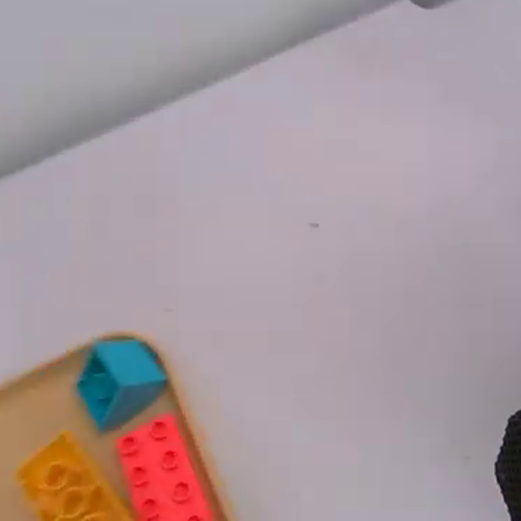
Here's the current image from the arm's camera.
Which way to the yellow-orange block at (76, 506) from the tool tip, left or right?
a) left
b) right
a
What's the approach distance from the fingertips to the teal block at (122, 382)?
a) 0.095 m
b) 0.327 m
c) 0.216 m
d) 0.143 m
d
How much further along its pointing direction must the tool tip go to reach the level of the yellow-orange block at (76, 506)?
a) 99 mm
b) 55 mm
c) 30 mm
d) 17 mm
a
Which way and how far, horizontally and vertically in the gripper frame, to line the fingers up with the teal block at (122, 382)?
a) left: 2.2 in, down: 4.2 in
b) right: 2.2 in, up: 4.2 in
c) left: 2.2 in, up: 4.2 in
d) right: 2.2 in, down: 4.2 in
a
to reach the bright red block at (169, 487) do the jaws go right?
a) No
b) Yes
a
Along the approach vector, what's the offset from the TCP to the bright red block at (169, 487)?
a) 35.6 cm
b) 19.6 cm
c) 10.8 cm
c
